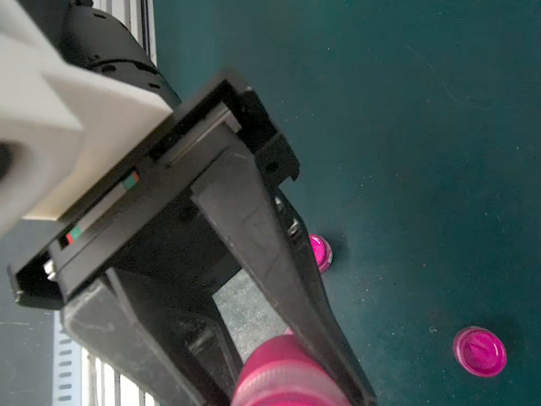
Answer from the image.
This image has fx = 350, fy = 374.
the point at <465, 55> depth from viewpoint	34.9 cm
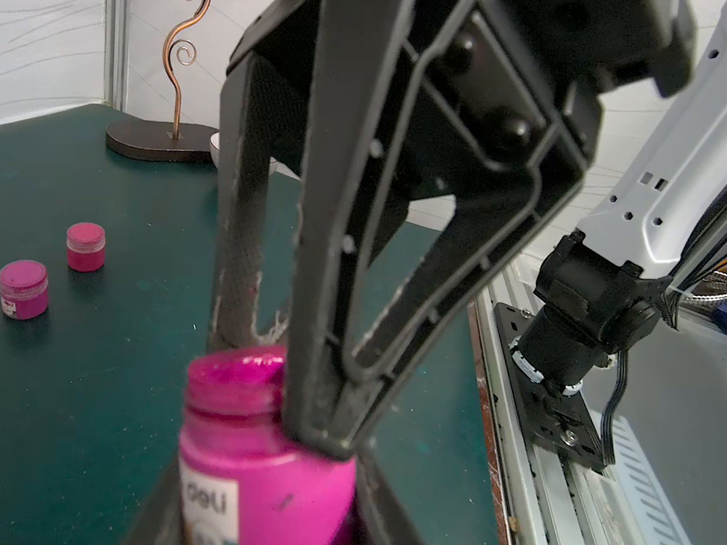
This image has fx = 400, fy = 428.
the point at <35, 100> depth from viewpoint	53.0 cm
